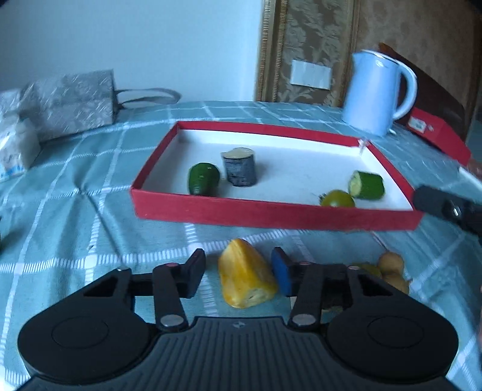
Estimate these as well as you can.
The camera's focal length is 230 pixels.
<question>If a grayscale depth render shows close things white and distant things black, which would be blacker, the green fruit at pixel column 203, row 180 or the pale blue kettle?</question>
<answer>the pale blue kettle</answer>
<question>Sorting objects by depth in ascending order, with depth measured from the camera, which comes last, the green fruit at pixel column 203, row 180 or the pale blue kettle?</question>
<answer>the pale blue kettle</answer>
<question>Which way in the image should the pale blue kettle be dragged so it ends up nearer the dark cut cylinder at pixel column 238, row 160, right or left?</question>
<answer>left</answer>
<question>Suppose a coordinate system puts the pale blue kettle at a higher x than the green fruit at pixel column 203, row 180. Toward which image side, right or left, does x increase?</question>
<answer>right</answer>
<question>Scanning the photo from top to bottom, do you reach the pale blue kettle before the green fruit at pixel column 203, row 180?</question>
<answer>yes</answer>
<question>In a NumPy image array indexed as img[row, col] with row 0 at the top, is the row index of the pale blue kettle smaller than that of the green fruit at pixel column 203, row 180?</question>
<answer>yes</answer>
